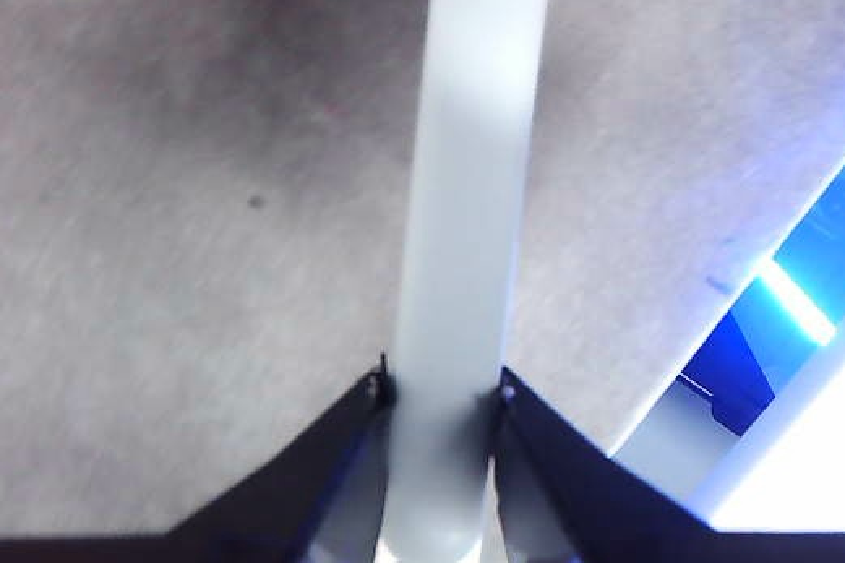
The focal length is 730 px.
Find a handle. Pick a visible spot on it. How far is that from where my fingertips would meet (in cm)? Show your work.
Where the fingertips would meet: pixel (439, 391), depth ≈ 13.3 cm
Handle: pixel (469, 177), depth ≈ 11.1 cm
Ahead = object depth - fingertip depth = 11.1 - 13.3 = -2.2 cm
Right of the fingertips ≈ 0.5 cm
Down from the fingertips ≈ -3.7 cm
Straight-line distance = √(ahead² + right² + down²) = √((-2.2)² + 0.5² + (-3.7)²) = 4.3 cm
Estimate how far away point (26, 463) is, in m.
0.29
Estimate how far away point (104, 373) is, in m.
0.28
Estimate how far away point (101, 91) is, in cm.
25.6
